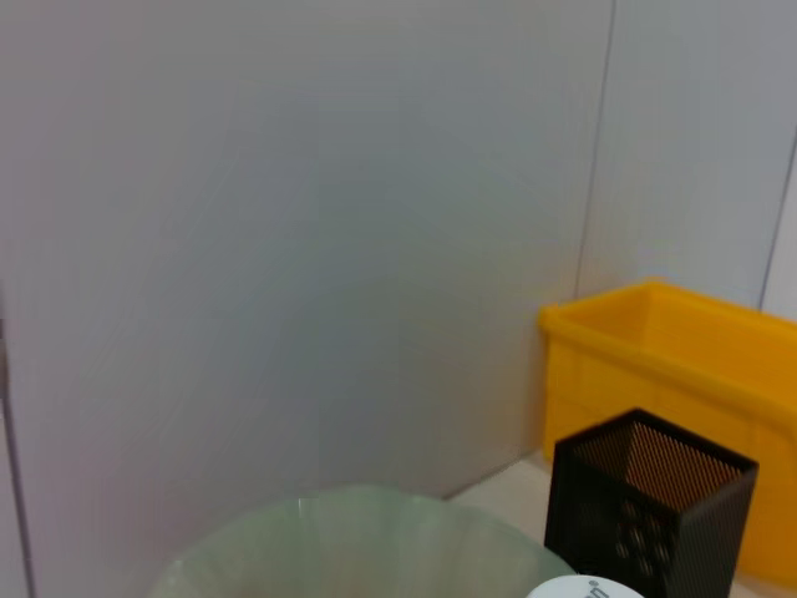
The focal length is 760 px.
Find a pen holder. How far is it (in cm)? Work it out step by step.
Location: (648, 512)
Edges: (550, 481), (743, 527)
Size in the image = √((743 - 550)² + (527 - 481)²) = 198 px
True size ≈ 9.6 cm
Depth = focal length × true size / size in the image = 760 × 9.6 / 198 = 36.8 cm
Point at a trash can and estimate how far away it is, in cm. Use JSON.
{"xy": [673, 361], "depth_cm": 47.4}
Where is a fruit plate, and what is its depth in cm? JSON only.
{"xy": [349, 535], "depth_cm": 39.9}
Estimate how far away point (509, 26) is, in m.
0.45
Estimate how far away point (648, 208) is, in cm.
63.8
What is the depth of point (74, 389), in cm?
32.0
